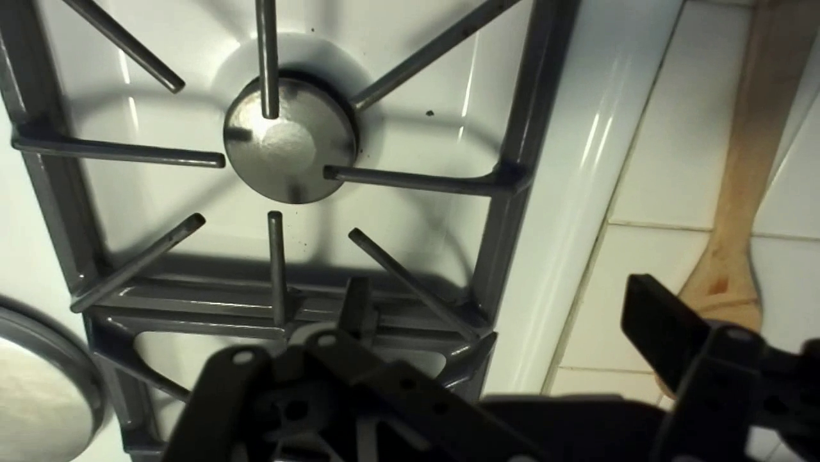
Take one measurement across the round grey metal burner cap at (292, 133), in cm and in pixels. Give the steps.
Actual size ≈ 6.8 cm
Opposite edges: (257, 193), (320, 87)
Apparent size = √((320 − 257)² + (193 − 87)²) = 123 px
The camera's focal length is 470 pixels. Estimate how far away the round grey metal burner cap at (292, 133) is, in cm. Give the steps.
Distance from the camera = focal length × actual size ÷ apparent size = 470 × 6.8 ÷ 123 = 26.0 cm
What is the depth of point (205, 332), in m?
0.308
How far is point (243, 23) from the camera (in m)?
0.242
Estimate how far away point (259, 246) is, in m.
0.314
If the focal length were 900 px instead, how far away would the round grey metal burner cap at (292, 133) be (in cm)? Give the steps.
Distance from the camera = focal length × actual size ÷ apparent size = 900 × 6.8 ÷ 123 = 49.8 cm
